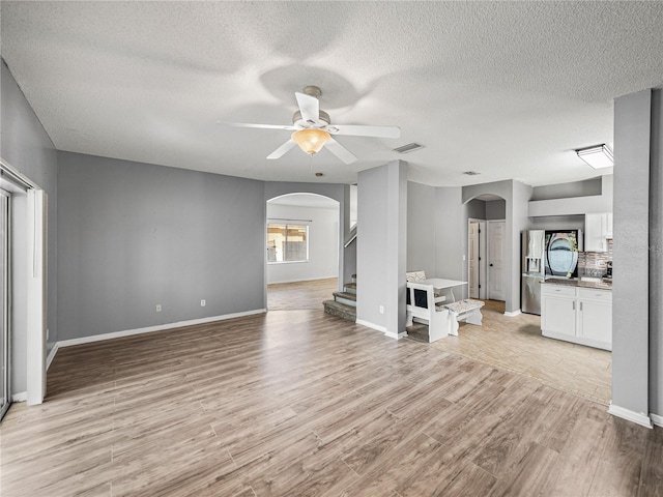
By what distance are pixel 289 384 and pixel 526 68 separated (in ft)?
11.1

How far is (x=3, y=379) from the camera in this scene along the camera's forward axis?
8.45 feet

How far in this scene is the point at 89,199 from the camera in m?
4.26

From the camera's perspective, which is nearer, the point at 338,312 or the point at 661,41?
the point at 661,41

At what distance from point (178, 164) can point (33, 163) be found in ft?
6.86

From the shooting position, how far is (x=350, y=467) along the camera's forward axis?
6.27 feet

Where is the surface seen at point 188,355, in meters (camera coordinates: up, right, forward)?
(-1.39, -1.86, 3.79)

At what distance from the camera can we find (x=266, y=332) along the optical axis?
477 cm

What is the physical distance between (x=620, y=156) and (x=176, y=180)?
223 inches

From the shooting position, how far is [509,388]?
295 centimetres

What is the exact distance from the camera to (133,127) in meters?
3.19

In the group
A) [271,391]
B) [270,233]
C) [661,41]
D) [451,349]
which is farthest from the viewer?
[270,233]

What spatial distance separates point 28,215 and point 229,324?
10.3 ft

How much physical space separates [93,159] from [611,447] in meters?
6.49

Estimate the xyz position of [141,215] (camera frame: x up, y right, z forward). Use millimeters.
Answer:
(523, -3045, 4688)

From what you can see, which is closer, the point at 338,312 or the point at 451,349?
the point at 451,349

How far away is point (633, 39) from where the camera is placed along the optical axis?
1.76 meters

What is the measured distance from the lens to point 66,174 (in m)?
4.07

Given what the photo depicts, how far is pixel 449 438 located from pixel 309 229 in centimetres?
908

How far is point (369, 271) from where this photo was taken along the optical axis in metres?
4.98

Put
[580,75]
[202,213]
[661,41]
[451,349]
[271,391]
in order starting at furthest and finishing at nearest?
[202,213] > [451,349] > [271,391] > [580,75] > [661,41]

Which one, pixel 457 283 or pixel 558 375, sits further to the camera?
pixel 457 283

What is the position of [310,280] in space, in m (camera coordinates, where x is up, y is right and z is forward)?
(-1.18, -0.79, 10.91)
